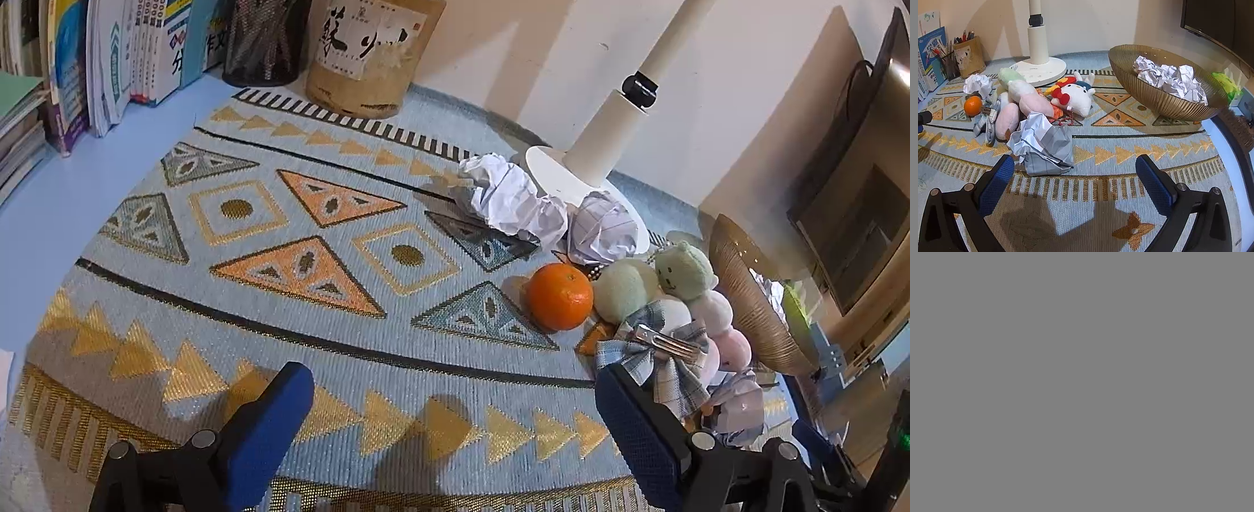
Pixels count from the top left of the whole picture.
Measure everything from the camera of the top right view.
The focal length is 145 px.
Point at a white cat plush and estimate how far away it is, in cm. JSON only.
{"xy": [1077, 98], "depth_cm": 20.7}
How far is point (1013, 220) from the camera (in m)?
0.108
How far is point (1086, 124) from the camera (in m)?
0.212
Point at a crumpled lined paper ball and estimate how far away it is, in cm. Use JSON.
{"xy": [1044, 147], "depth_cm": 13.6}
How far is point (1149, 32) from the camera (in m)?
0.341
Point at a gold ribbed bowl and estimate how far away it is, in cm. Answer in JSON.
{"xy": [1161, 100], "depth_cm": 16.7}
